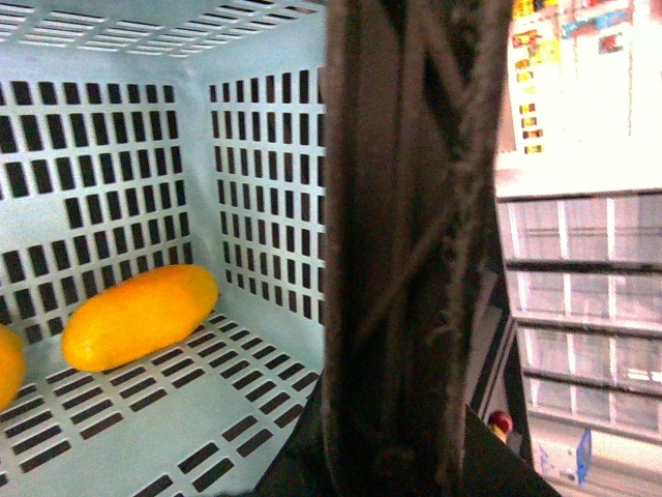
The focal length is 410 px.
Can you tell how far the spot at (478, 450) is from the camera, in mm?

Depth: 58 mm.

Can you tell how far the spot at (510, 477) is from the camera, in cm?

5.3 cm, roughly.

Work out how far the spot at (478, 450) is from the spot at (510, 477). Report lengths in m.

About 0.006 m apart.

